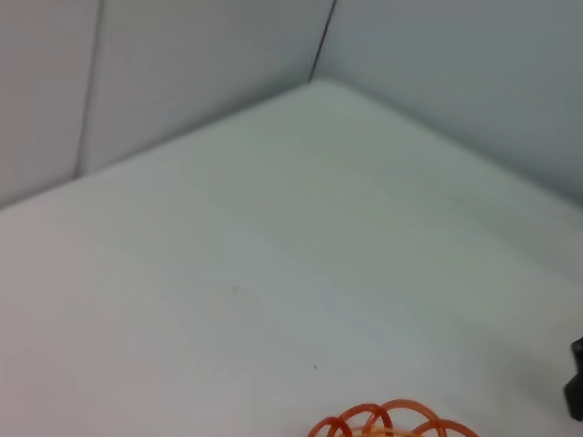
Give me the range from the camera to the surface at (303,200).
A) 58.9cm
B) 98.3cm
A

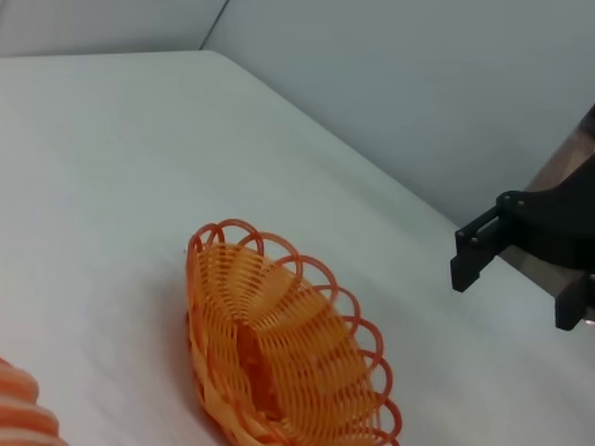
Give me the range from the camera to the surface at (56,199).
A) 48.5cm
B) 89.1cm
A

